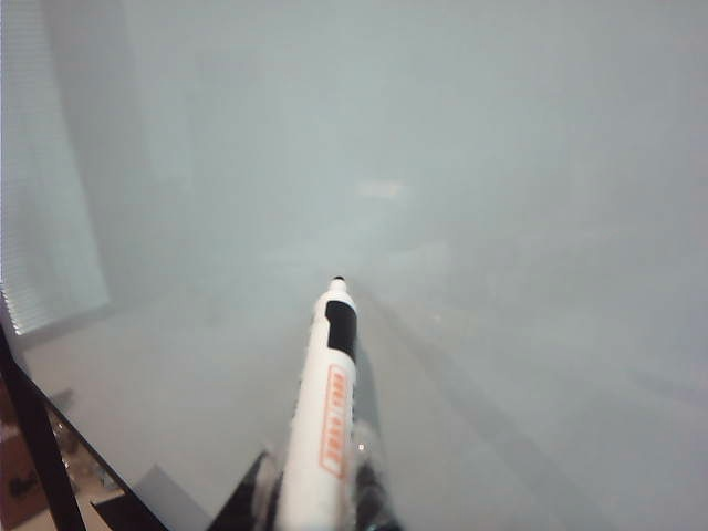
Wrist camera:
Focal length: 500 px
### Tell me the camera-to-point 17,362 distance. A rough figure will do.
0.72m

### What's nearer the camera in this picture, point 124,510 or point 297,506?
point 297,506

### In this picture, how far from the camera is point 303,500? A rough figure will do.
0.09m

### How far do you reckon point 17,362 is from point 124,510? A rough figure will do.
0.34m

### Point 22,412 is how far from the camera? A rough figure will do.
0.80m

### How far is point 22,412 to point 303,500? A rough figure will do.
0.90m

